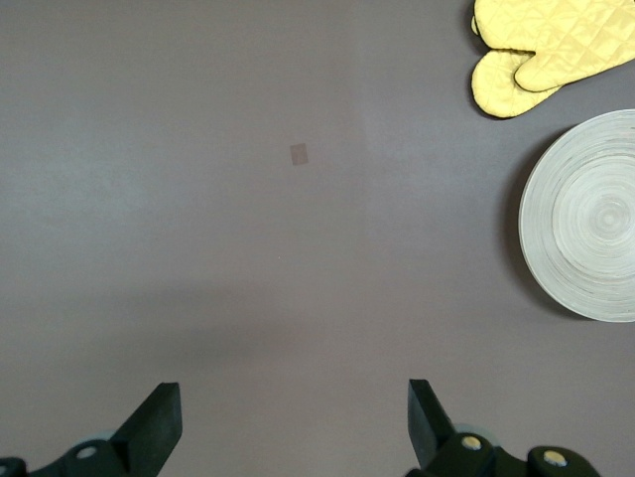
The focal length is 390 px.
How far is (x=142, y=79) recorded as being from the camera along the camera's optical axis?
1.848ft

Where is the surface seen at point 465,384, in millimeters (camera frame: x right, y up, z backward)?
(225, -219, -593)

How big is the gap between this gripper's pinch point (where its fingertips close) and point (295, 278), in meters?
0.417

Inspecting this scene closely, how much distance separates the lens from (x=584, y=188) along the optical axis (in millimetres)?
555

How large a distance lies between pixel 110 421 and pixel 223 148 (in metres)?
0.462

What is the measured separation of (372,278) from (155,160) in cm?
37.0

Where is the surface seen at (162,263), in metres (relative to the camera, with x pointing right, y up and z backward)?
(-0.240, -0.032, -0.582)

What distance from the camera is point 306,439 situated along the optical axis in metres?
0.600

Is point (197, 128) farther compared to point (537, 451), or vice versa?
point (197, 128)

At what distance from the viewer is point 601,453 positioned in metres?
0.600

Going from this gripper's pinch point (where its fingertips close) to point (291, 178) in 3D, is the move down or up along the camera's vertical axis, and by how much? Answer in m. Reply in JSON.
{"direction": "up", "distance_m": 0.158}

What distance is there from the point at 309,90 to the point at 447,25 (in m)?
0.224

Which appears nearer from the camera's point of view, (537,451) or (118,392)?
(537,451)

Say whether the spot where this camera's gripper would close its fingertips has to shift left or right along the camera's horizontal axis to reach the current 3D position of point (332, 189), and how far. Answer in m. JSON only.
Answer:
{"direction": "right", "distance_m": 0.029}

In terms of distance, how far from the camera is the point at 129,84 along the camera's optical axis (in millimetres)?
564

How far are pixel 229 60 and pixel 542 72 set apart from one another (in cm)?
44.7

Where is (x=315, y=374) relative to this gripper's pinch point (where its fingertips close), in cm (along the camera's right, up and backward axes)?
(0.2, -14.0, -42.7)

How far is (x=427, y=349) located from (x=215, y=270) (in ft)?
1.128

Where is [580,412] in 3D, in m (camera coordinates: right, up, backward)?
(0.407, -0.265, -0.595)

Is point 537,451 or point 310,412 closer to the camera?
point 537,451

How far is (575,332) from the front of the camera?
587 mm

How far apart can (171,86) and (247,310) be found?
0.351 metres

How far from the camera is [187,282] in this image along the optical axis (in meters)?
0.583

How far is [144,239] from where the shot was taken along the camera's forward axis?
57.9 centimetres

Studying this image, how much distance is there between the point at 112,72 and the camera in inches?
22.15
